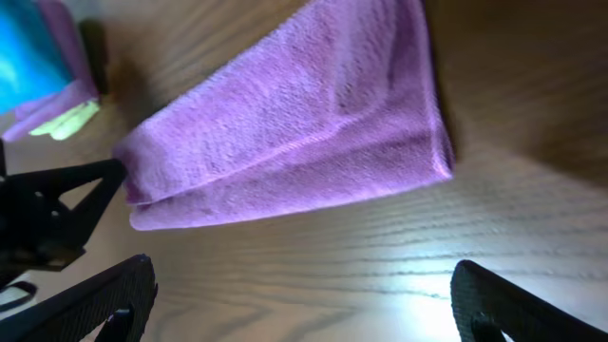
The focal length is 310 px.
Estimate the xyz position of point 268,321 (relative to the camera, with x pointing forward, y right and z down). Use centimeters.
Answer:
(24.1, -2.6, 11.9)

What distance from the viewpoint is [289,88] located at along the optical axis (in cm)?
18.9

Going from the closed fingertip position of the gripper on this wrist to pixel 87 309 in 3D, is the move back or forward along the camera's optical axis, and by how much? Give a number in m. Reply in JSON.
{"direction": "back", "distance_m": 0.029}

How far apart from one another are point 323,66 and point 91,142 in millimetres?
381

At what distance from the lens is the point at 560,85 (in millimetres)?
119

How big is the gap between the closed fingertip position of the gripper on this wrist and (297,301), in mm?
138

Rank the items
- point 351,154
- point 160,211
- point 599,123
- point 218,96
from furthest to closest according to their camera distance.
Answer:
point 160,211
point 218,96
point 351,154
point 599,123

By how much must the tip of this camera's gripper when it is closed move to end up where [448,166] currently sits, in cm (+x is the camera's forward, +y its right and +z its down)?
(5.0, 7.0, -3.6)

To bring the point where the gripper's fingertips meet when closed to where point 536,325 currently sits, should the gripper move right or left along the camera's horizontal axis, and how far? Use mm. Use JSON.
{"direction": "right", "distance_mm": 48}

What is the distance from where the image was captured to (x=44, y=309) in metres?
0.06

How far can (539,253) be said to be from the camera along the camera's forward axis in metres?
0.13

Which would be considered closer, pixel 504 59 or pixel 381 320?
pixel 504 59

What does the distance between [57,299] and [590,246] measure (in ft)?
0.57

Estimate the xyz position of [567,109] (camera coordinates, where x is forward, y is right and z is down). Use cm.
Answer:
(11.9, 10.4, -2.3)

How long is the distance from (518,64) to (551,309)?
4.07 inches

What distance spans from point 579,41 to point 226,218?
0.742ft

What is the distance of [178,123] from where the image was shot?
0.811ft

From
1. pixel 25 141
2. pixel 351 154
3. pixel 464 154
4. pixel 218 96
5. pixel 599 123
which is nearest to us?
pixel 599 123

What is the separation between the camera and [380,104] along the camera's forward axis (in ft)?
0.52

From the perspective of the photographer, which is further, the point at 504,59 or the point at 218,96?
the point at 218,96

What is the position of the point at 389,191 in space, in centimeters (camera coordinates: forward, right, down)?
(16.3, 4.7, 1.1)

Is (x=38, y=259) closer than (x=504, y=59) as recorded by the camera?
No

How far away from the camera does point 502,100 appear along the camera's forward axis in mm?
132

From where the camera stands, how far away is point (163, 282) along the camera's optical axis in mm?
339

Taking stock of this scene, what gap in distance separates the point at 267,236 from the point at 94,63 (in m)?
0.33

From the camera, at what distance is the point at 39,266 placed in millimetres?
234

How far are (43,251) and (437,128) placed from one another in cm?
28.1
